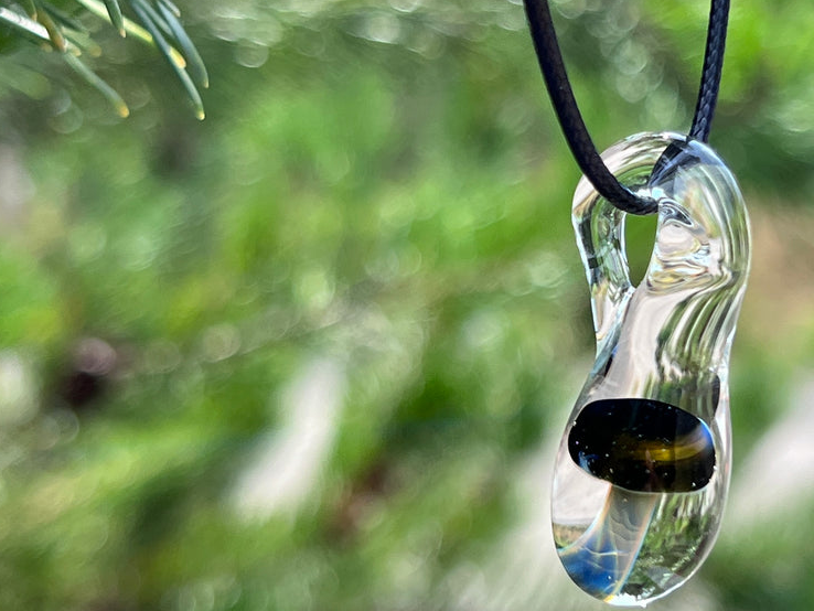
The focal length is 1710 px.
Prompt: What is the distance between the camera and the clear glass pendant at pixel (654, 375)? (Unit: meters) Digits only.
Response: 0.131

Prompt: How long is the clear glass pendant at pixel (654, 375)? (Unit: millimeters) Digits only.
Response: 36

